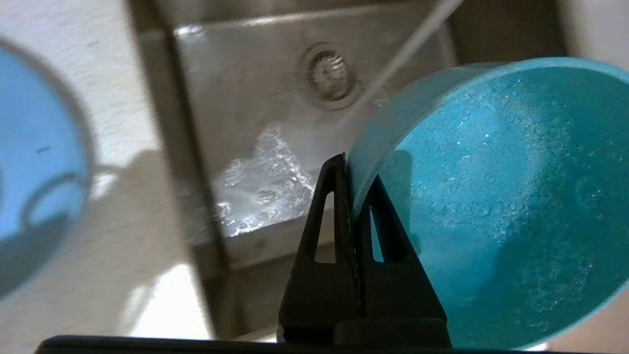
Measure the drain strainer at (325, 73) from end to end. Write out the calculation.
True span: about 11.2 cm
Endpoints: (307, 50), (349, 104)
Span in pixels = sqrt((349 - 307)^2 + (104 - 50)^2) = 68 px
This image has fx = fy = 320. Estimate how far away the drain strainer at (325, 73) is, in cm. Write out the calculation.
Depth = focal length * true span / span in pixels = 320 * 11.2 / 68 = 52.7 cm
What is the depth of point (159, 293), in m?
0.25
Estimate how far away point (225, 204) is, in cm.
47.3
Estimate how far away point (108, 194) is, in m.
0.24
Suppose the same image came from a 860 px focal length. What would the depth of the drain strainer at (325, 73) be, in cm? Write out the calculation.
Depth = focal length * true span / span in pixels = 860 * 11.2 / 68 = 141.6 cm
